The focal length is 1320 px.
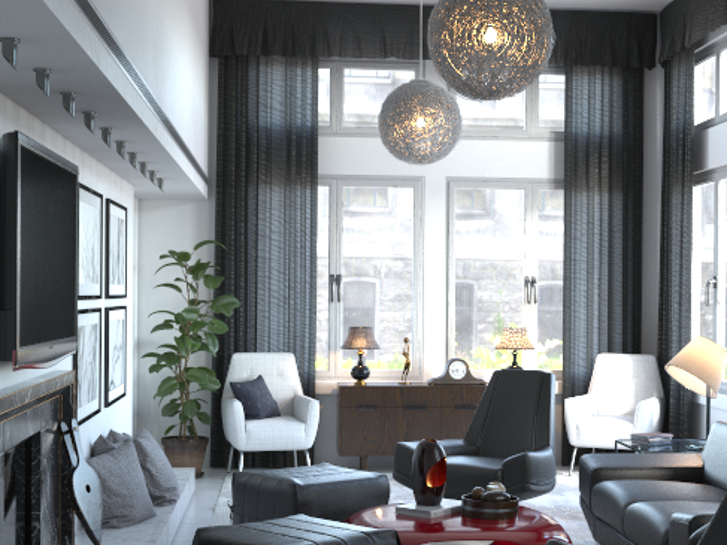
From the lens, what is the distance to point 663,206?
934 centimetres

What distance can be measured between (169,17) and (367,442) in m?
3.75

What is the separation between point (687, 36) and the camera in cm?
864

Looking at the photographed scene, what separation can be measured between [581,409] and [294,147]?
2.71 metres

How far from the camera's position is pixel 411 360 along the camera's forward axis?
31.3 feet

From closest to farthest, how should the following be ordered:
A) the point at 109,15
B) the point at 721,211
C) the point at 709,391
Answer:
the point at 109,15 < the point at 709,391 < the point at 721,211

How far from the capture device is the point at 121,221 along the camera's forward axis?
7.52m

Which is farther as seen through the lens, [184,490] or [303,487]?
[184,490]

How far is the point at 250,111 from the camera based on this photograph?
940cm

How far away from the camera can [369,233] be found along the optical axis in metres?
9.54

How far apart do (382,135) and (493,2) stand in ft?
9.60

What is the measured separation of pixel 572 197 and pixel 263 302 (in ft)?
7.67

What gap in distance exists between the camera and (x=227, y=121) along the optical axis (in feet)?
30.8

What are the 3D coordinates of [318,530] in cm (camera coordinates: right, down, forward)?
(-16, 94, 483)

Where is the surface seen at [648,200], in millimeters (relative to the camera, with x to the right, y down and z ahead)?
(2100, -529, 9651)

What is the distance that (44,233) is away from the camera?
4545 millimetres

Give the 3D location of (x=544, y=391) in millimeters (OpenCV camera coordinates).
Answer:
(996, 658, 7234)

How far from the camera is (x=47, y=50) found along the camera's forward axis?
3.61 metres

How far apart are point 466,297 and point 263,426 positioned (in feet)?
6.12

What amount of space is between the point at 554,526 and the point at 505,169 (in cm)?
451

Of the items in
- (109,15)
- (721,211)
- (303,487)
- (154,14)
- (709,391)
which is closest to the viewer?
(109,15)

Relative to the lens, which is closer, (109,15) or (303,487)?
(109,15)

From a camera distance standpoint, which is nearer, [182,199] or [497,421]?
[497,421]
